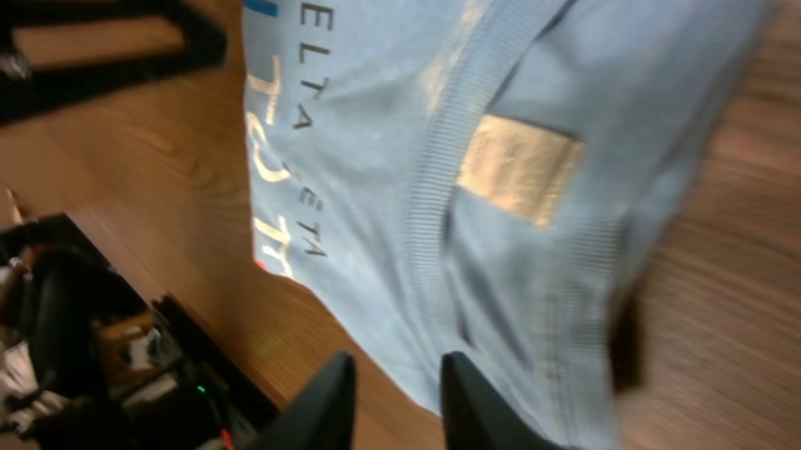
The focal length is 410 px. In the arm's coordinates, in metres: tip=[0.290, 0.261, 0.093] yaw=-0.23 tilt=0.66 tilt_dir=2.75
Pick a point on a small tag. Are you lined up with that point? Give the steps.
Small tag: at (521, 158)
Spot straight below the gripper: (509, 274)
Offset right in the picture: about 0.001 m
Offset up in the picture: about 0.041 m
Picture right, in the arm's axes = (cos(yaw), sin(yaw)) = (cos(-0.23), sin(-0.23)) = (0.974, -0.228)
Picture up, in the arm's axes = (-sin(yaw), cos(yaw)) = (0.228, 0.974)
Move = offset right * picture right + offset up * picture up = 0.001 * (0.974, -0.228) + 0.041 * (0.228, 0.974) = (0.010, 0.040) m
New position = tip + move = (0.290, 0.261) + (0.010, 0.040) = (0.300, 0.301) m
Length of the move = sqrt(0.010^2 + 0.040^2) = 0.041 m
Lined up (within 0.02 m)? 0.041 >= 0.02, so no
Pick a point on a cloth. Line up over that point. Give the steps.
Cloth: at (448, 268)
Spot straight below the gripper: (509, 274)
Offset right in the picture: about -0.023 m
Offset up in the picture: about -0.002 m
Picture right, in the arm's axes = (cos(yaw), sin(yaw)) = (cos(-0.23), sin(-0.23)) = (0.974, -0.228)
Picture up, in the arm's axes = (-sin(yaw), cos(yaw)) = (0.228, 0.974)
Move = offset right * picture right + offset up * picture up = -0.023 * (0.974, -0.228) + (-0.002) * (0.228, 0.974) = (-0.023, 0.003) m
New position = tip + move = (0.290, 0.261) + (-0.023, 0.003) = (0.267, 0.264) m
Length of the move = sqrt((-0.023)^2 + 0.003^2) = 0.023 m
Lined up before the move (within 0.02 m)? 0.023 >= 0.02, so no
